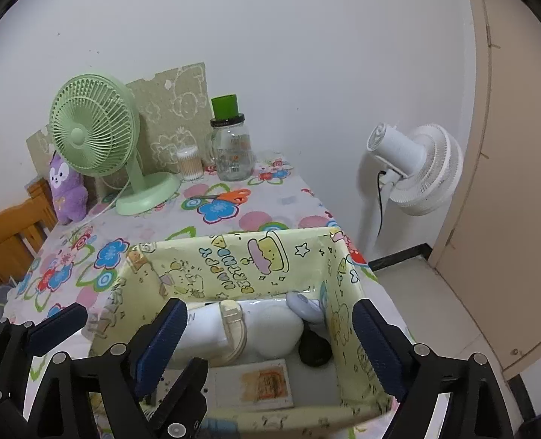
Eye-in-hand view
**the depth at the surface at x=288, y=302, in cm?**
That's 21.5 cm.

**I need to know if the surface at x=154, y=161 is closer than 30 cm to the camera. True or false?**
false

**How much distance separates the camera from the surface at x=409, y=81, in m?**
About 0.569 m from the camera.

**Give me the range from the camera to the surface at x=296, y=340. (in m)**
About 0.187 m.

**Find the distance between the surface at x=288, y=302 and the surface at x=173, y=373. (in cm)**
Looks like 13.2 cm.

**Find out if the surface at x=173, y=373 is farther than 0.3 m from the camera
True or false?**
false

